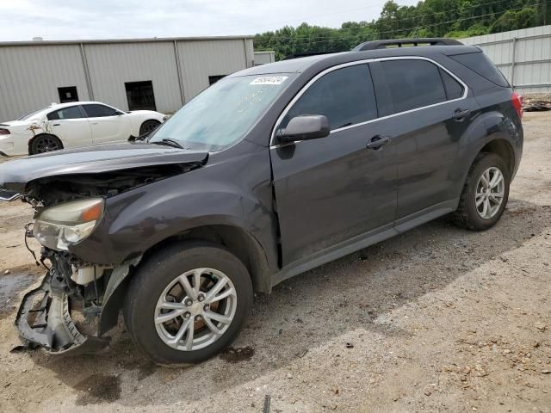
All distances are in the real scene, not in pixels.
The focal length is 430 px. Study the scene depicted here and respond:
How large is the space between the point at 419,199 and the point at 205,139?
1951mm

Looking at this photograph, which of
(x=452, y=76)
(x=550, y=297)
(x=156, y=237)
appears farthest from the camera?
(x=452, y=76)

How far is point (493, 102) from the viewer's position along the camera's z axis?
4.28 meters

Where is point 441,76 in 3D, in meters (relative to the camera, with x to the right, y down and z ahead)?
(1.55, -1.22, 4.02)

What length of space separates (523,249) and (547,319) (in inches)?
49.4

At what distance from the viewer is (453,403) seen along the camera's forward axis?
229cm

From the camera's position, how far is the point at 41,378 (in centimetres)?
278

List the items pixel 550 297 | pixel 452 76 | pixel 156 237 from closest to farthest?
pixel 156 237 → pixel 550 297 → pixel 452 76

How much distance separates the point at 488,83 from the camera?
433 centimetres

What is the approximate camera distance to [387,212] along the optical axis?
11.8ft

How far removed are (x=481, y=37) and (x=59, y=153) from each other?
24.8 meters

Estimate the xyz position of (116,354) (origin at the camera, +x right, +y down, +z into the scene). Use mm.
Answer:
(-1089, 1018, 2959)

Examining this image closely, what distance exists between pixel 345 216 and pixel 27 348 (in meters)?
2.49

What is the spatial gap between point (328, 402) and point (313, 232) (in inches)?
46.4

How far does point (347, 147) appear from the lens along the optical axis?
3248 mm

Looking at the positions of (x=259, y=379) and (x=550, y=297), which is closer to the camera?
(x=259, y=379)

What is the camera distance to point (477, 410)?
2230 mm

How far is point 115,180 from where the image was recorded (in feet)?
8.24

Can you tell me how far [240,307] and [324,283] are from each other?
1.09 m

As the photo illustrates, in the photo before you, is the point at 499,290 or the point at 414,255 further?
the point at 414,255

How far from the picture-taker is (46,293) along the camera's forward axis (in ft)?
10.6

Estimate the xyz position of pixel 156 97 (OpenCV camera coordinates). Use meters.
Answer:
(-6.50, -5.93, 23.52)

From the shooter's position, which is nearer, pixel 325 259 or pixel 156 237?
pixel 156 237
